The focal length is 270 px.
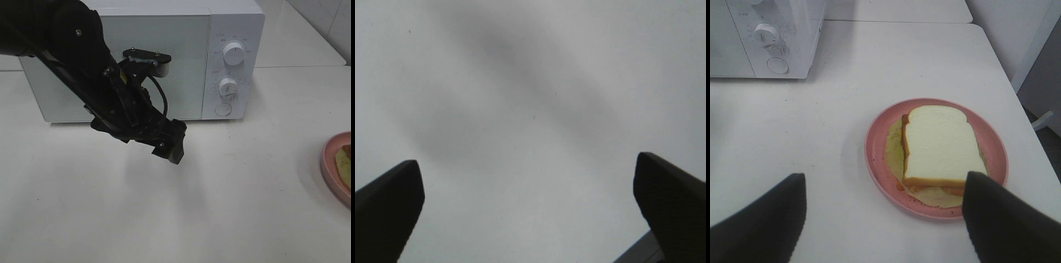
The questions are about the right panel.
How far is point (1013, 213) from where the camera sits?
84 mm

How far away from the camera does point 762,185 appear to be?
0.385 m

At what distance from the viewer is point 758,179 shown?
391 millimetres

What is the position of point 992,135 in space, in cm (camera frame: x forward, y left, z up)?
(42.2, -16.4, -2.2)

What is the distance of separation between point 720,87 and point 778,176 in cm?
24.2

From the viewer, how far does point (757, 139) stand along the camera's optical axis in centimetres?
43.7

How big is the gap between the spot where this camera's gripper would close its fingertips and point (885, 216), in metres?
0.257

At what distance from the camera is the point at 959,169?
1.170 ft

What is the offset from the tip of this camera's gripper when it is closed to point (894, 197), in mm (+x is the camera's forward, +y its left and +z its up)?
(253, -12, -73)

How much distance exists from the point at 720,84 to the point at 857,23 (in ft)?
1.101

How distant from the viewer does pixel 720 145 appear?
0.427m

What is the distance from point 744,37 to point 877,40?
28.8 cm

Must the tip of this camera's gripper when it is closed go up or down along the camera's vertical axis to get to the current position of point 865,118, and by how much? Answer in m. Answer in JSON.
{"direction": "up", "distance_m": 0.036}

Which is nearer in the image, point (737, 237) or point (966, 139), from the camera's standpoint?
point (737, 237)

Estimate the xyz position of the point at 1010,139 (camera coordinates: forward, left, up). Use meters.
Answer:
(0.451, -0.204, -0.031)

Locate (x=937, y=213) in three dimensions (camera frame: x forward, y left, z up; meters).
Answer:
(0.357, -0.067, -0.121)

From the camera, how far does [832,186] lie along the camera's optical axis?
0.387 m

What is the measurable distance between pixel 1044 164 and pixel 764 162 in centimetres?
42.3

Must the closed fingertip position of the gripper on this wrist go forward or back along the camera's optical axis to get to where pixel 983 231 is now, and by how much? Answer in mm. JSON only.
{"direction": "back", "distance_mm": 18}

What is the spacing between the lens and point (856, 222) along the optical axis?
35.4 centimetres

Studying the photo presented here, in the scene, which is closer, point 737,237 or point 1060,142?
point 737,237

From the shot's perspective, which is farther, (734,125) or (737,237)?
(734,125)

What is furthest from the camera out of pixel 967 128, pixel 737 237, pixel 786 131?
pixel 786 131

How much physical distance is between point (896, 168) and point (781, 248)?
0.301m

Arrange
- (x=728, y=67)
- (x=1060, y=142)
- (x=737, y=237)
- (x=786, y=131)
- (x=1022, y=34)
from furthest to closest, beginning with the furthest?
(x=1060, y=142) → (x=1022, y=34) → (x=728, y=67) → (x=786, y=131) → (x=737, y=237)

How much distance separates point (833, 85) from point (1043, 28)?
0.402 m

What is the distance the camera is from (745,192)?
1.240ft
